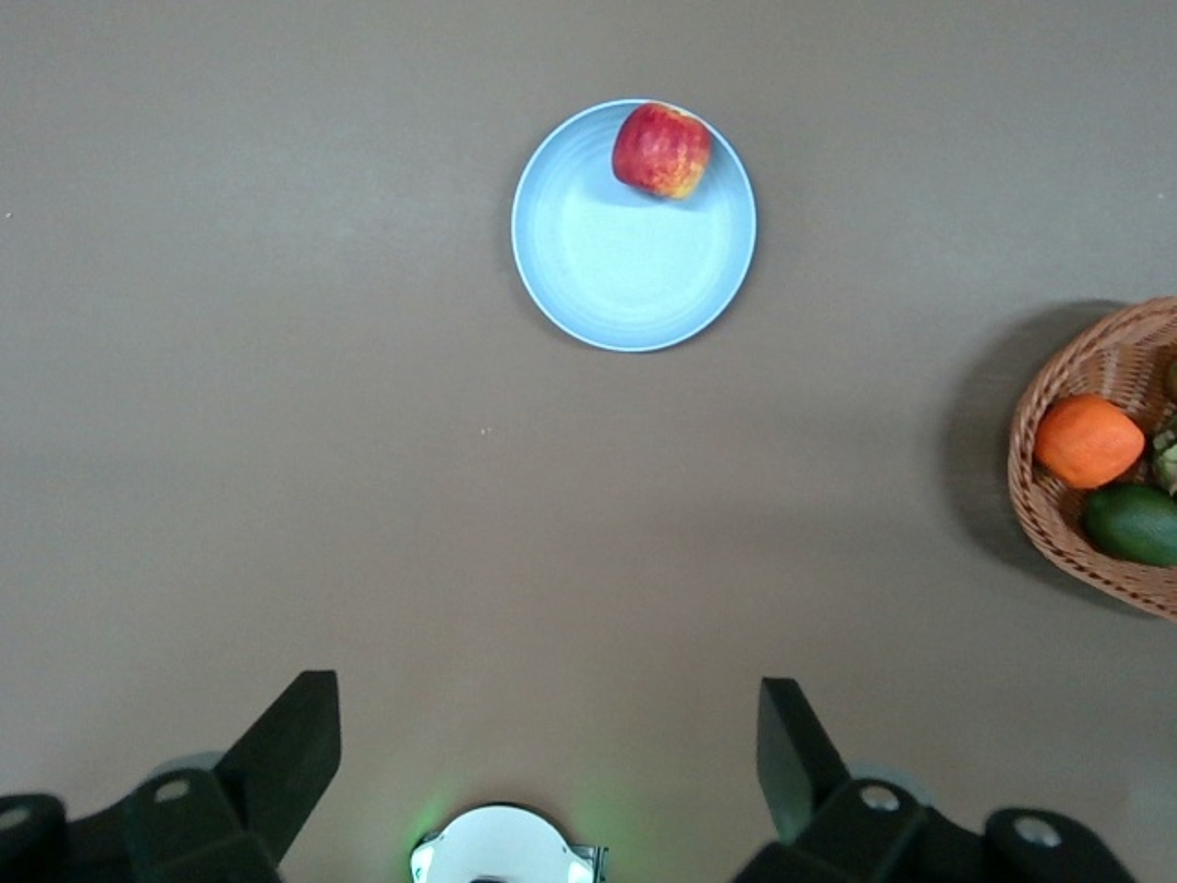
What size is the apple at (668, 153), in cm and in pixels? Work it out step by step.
Actual span: about 7.1 cm
Opposite edges: (618, 133), (706, 169)
Span in pixels = sqrt((706 - 618)^2 + (169 - 133)^2) = 95 px
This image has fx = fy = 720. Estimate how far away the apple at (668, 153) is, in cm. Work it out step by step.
Depth = focal length * actual span / span in pixels = 720 * 7.1 / 95 = 53.8 cm
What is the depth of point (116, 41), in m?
0.583
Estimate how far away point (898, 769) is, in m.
0.710
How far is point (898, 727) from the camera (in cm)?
70.0
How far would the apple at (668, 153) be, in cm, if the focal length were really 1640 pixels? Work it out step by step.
Depth = focal length * actual span / span in pixels = 1640 * 7.1 / 95 = 122.6 cm
